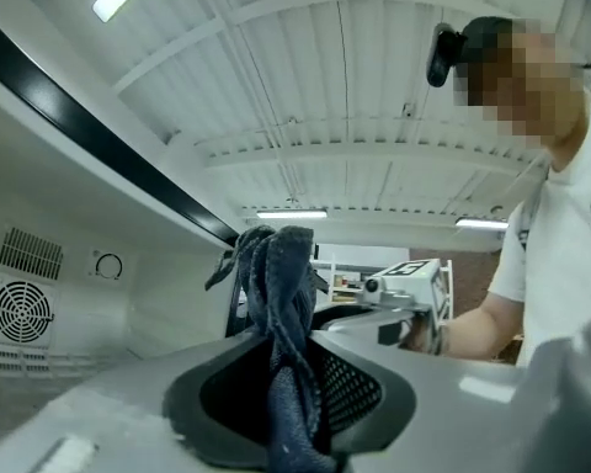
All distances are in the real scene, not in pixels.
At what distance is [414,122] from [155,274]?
90.49 inches

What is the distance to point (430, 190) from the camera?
2.45 m

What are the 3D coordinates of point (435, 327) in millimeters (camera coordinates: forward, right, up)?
(164, 151, -96)

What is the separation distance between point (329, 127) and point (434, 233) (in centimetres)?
283.4

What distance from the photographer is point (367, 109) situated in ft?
5.09

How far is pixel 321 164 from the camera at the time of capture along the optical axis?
2.38 meters

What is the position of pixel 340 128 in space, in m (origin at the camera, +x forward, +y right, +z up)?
(1.835, 0.496, 1.162)

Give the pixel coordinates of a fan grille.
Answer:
(19, 309)

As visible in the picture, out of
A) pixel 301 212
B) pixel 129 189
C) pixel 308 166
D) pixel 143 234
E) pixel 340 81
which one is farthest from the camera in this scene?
pixel 301 212

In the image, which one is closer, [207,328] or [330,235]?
[207,328]

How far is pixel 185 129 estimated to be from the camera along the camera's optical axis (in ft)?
6.45

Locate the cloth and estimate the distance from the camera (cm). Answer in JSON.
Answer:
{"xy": [276, 287], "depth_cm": 9.3}

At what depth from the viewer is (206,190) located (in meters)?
2.65

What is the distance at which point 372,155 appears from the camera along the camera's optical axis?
75.06 inches

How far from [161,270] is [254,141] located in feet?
7.51

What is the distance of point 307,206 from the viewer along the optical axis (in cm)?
344.8

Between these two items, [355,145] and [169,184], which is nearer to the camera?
[169,184]

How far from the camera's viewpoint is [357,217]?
3.31 metres

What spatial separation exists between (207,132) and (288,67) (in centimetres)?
130.6
